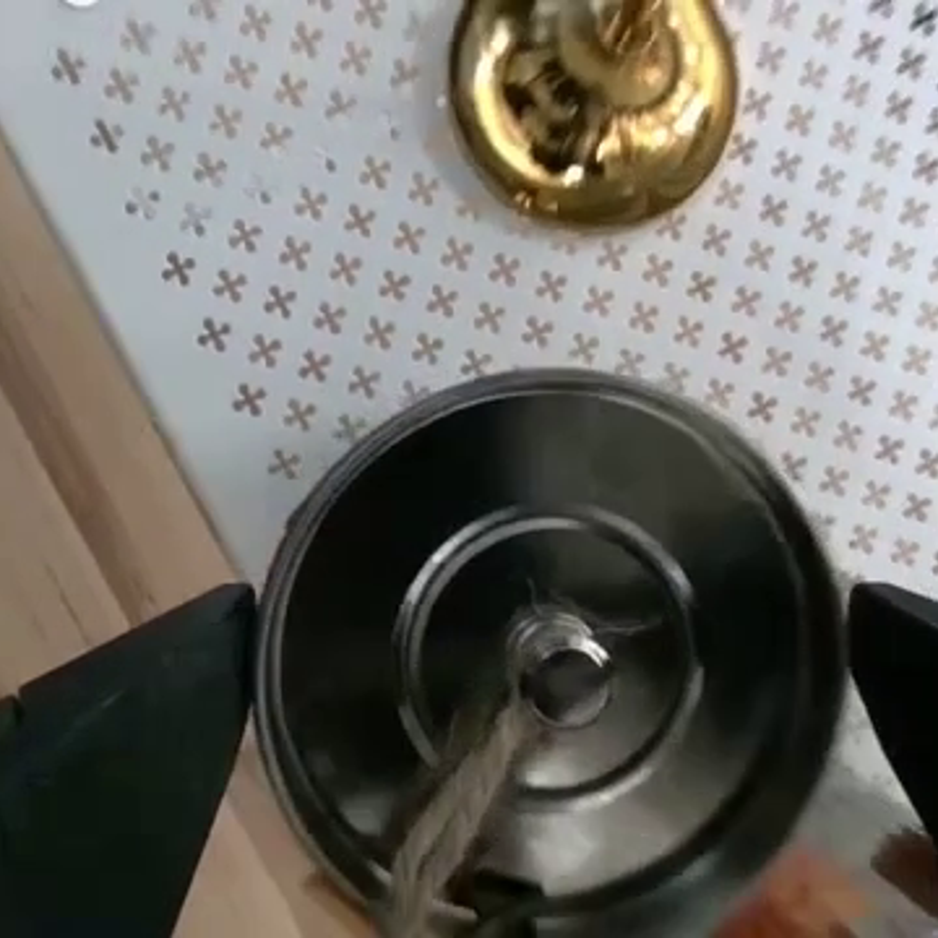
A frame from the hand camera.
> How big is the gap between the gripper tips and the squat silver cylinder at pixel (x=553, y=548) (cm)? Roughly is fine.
1
